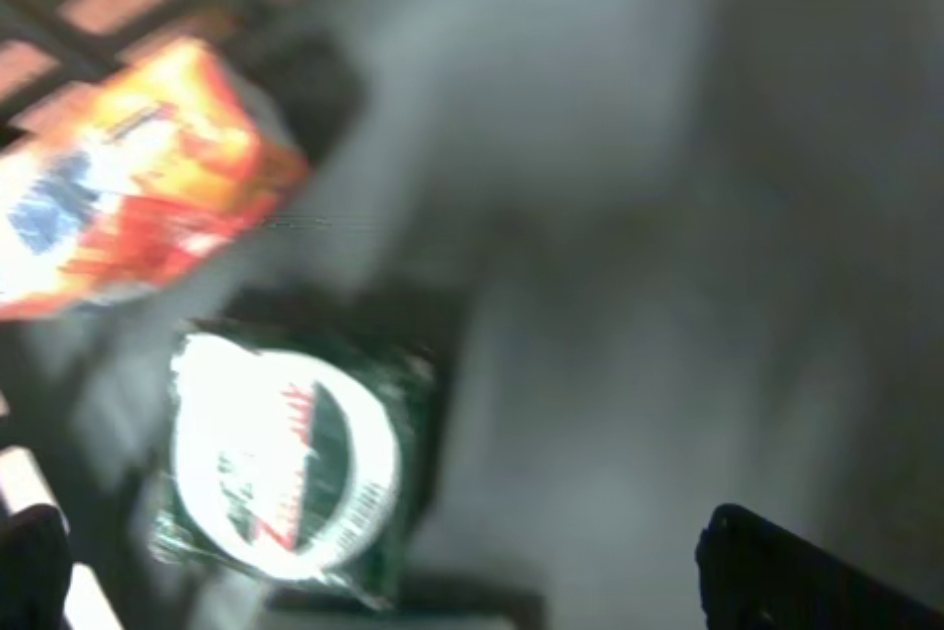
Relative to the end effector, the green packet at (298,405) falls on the left.
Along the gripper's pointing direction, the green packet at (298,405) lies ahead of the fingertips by 2.5 in.
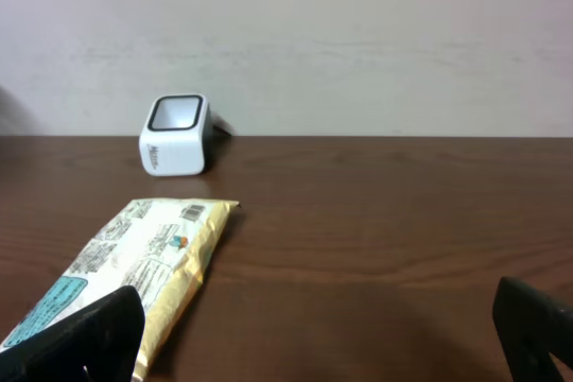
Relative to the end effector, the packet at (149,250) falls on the left.
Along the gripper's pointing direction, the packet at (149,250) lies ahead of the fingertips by 7.0 in.
